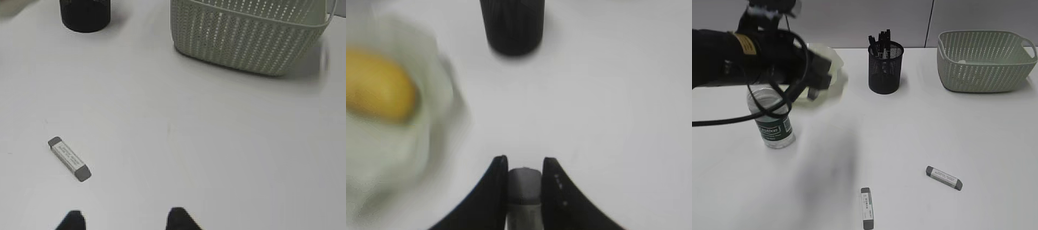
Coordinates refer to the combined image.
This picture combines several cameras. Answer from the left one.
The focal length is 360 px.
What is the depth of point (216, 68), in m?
0.497
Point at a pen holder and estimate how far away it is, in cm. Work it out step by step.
Pixel: (84, 12)
Opposite edges: (61, 16), (110, 16)
Apparent size = 110 − 61 = 49 px
Physical size ≈ 7.1 cm
Depth = focal length × physical size ÷ apparent size = 360 × 7.1 ÷ 49 = 52.2 cm
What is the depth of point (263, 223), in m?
0.360
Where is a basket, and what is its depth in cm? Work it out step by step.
Pixel: (249, 30)
Opposite edges: (172, 38), (318, 38)
Apparent size = 318 − 172 = 146 px
Physical size ≈ 17.9 cm
Depth = focal length × physical size ÷ apparent size = 360 × 17.9 ÷ 146 = 44.1 cm
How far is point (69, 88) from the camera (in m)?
0.461
